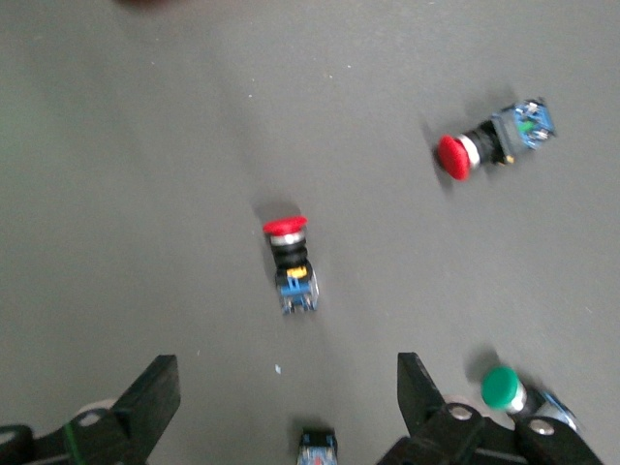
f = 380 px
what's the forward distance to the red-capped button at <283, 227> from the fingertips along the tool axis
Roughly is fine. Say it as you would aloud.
fourteen centimetres

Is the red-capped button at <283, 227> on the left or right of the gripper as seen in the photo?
left

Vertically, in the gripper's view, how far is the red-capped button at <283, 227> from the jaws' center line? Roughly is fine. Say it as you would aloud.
six centimetres up

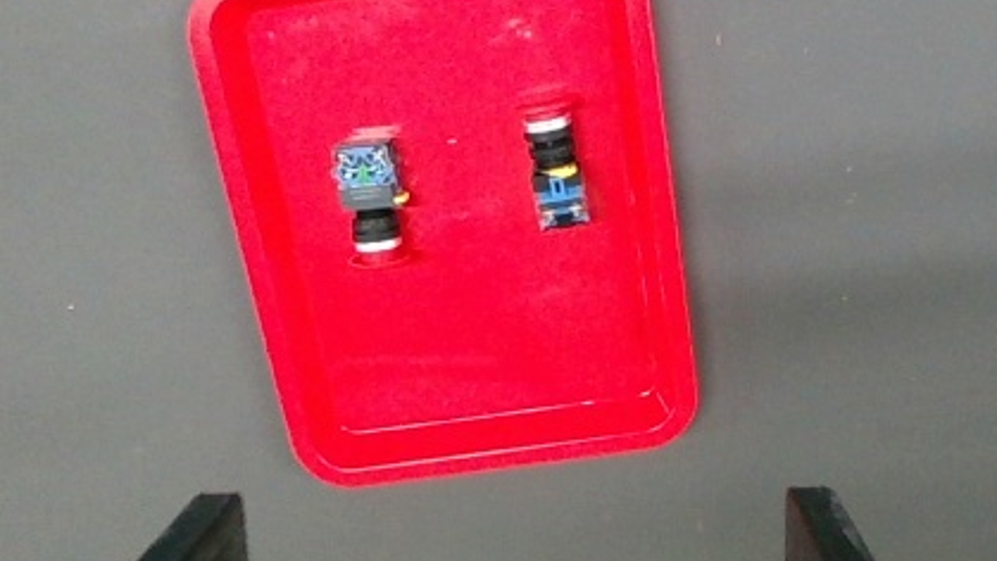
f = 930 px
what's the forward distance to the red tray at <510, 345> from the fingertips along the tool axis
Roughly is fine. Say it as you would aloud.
forty-four centimetres

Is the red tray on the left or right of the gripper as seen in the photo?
left

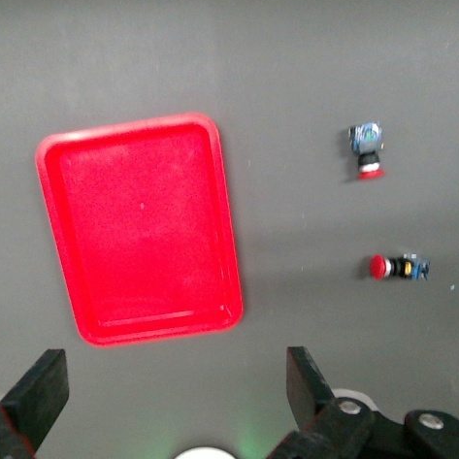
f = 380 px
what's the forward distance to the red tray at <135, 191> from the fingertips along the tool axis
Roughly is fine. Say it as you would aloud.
forty-two centimetres

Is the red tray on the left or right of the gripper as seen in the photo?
left

